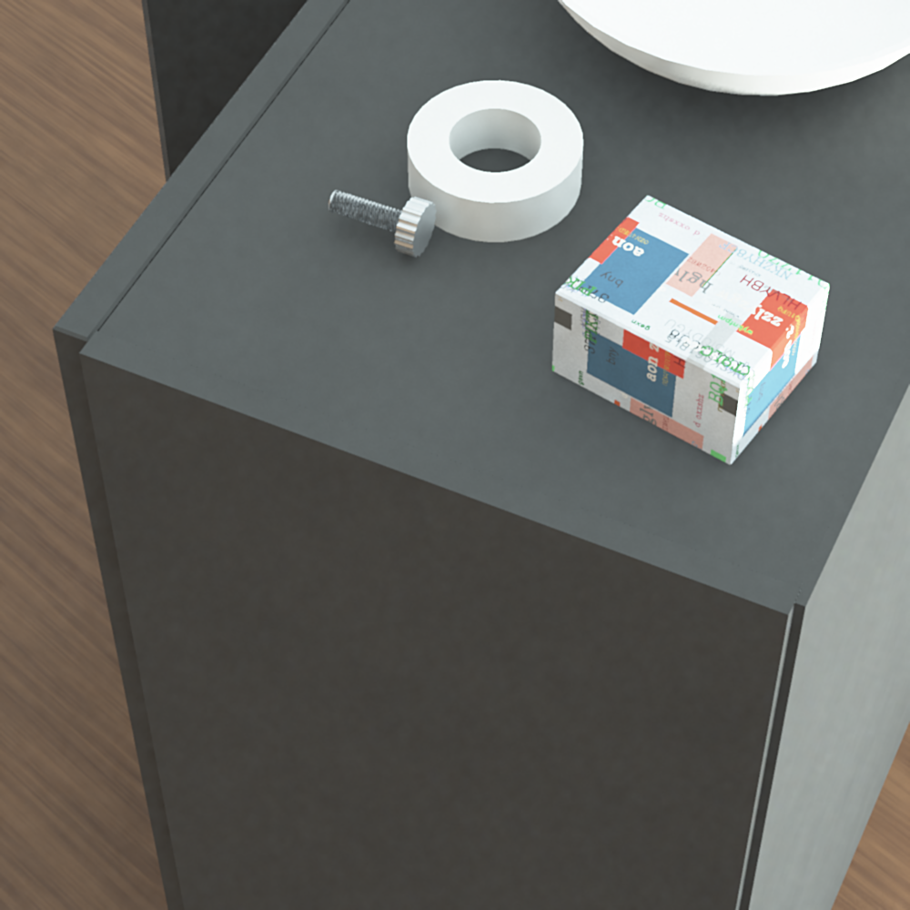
Query: Looking at this photo, what's the depth of the box at (688, 328)?
Result: 74.1cm
Query: depth from camera for the spot at pixel (656, 829)
Result: 84.4cm
Query: depth from camera for the bolt at (401, 222)
Result: 80.1cm
